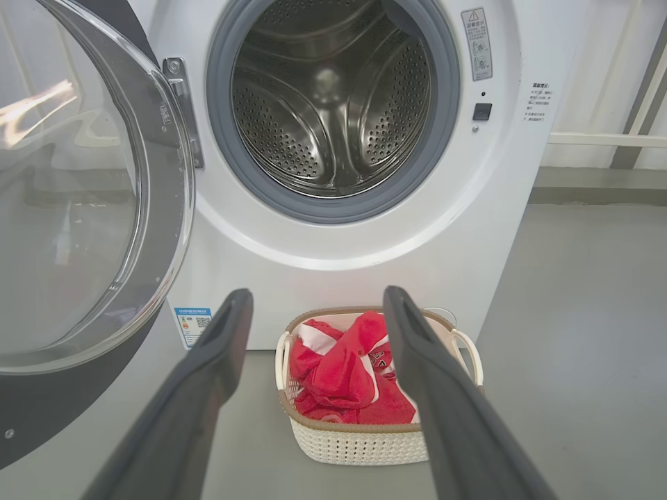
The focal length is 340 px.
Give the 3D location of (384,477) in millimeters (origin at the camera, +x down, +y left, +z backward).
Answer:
(337, -76, -506)

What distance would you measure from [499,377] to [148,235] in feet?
2.146

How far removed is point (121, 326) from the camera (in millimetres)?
274

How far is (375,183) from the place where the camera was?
53.8 cm

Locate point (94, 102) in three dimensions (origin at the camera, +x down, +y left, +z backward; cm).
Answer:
(-13.2, 21.4, -28.3)

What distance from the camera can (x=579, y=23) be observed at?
38.8 centimetres

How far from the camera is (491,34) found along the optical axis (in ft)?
1.346

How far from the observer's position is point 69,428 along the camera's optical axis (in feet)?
1.828

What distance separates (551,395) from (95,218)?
0.764 metres

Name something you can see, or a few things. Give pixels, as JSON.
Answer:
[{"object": "drum", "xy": [330, 103]}, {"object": "open door", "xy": [10, 208]}]

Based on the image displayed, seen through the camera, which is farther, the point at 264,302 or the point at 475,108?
the point at 264,302

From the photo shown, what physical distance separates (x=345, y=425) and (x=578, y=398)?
476 millimetres

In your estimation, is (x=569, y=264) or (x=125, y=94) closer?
(x=125, y=94)

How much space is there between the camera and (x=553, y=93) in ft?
1.441

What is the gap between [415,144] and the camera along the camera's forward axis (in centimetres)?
50.8

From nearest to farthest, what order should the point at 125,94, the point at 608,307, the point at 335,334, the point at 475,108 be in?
the point at 125,94
the point at 475,108
the point at 335,334
the point at 608,307

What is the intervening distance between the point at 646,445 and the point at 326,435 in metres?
0.532

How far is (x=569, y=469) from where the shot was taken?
0.516m
